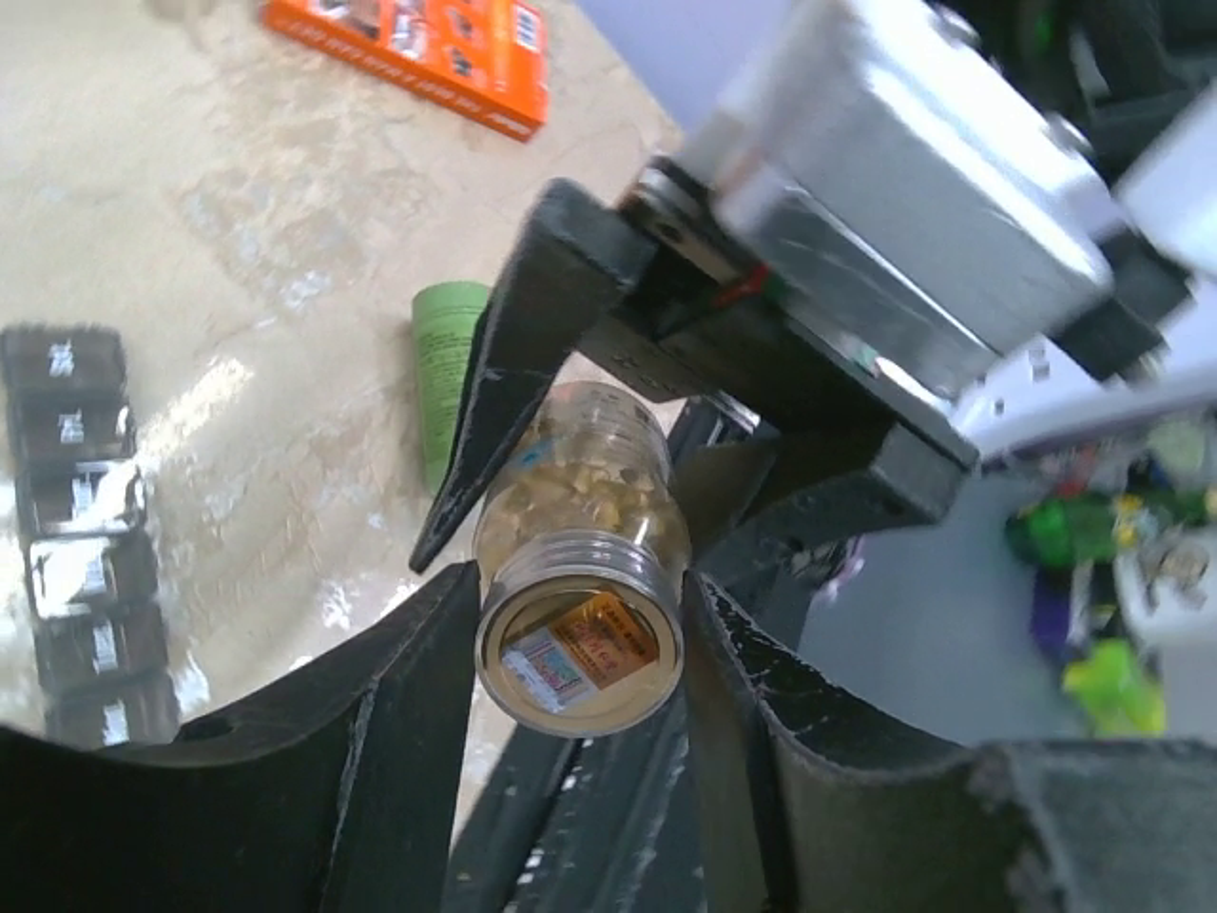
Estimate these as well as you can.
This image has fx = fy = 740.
Width across the bottle at (580, 541), please.
A) 2.9 centimeters B) 4.6 centimeters
Answer:
B
Looking at this photo, what's the depth of the bottle at (580, 541)?
A) 14.3 centimeters B) 20.7 centimeters
Answer:
A
